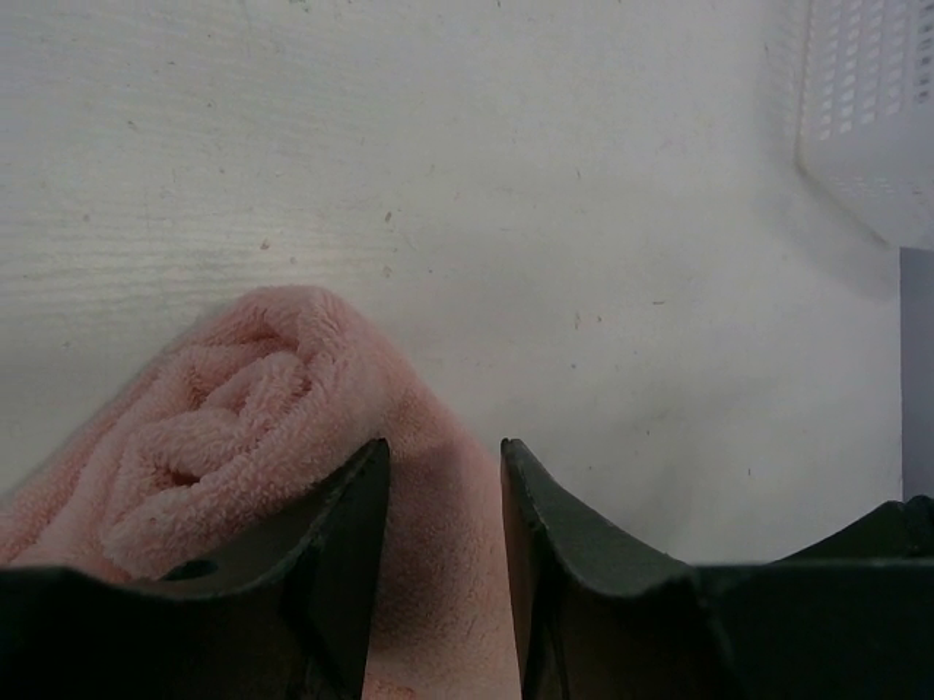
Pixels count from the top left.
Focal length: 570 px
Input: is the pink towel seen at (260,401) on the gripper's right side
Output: no
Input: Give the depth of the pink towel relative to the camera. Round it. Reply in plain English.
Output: The z-distance from the camera to the pink towel is 13 cm.
